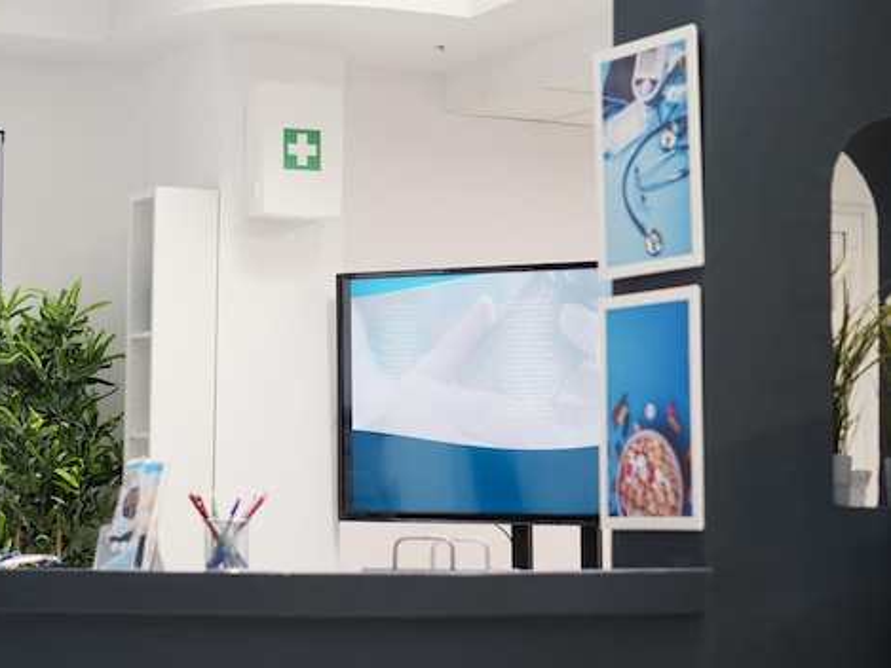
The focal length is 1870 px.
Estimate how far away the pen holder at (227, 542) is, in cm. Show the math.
Edge pixels: (227, 520), (227, 571)
True span: about 12.3 cm
Span in pixels = 571 - 520 = 51 px
Distance = focal length * true span / span in pixels = 1870 * 12.3 / 51 = 451.0 cm
